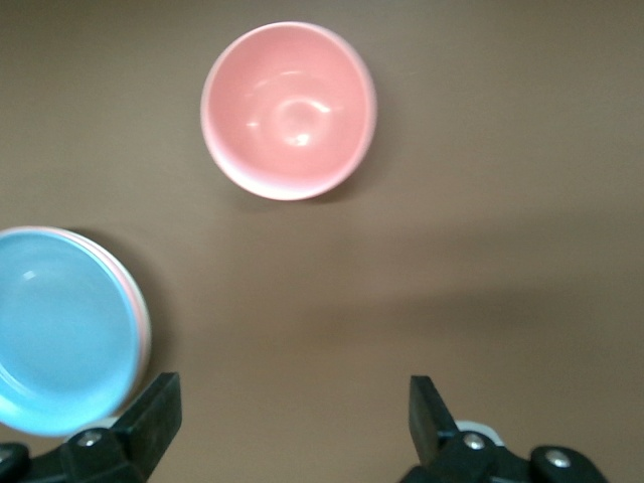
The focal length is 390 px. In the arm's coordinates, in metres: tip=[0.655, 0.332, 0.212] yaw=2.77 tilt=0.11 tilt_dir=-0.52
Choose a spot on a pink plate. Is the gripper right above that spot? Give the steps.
Pink plate: at (289, 95)
Going straight down, the gripper lands at: (335, 283)
Error right in the picture ≈ -0.037 m
Error up in the picture ≈ 0.172 m
Picture right, in the arm's axes = (cos(yaw), sin(yaw)) = (cos(2.77), sin(2.77)) = (-0.932, 0.363)
Picture up, in the arm's axes = (-sin(yaw), cos(yaw)) = (-0.363, -0.932)
Move = error right * picture right + error up * picture up = -0.037 * (-0.932, 0.363) + 0.172 * (-0.363, -0.932) = (-0.028, -0.174) m
Target = tip + move = (0.655, 0.332) + (-0.028, -0.174) = (0.627, 0.158) m
Length of the move = sqrt((-0.028)^2 + (-0.174)^2) = 0.176 m
Lined up (within 0.02 m)? 0.176 >= 0.02, so no
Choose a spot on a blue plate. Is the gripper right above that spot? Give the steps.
Blue plate: at (70, 341)
Going straight down, the gripper lands at: (335, 283)
Error right in the picture ≈ -0.271 m
Error up in the picture ≈ -0.061 m
Picture right, in the arm's axes = (cos(yaw), sin(yaw)) = (cos(2.77), sin(2.77)) = (-0.932, 0.363)
Picture up, in the arm's axes = (-sin(yaw), cos(yaw)) = (-0.363, -0.932)
Move = error right * picture right + error up * picture up = -0.271 * (-0.932, 0.363) + (-0.061) * (-0.363, -0.932) = (0.275, -0.042) m
Target = tip + move = (0.655, 0.332) + (0.275, -0.042) = (0.930, 0.290) m
Length of the move = sqrt(0.275^2 + (-0.042)^2) = 0.278 m
Lined up (within 0.02 m)? 0.278 >= 0.02, so no
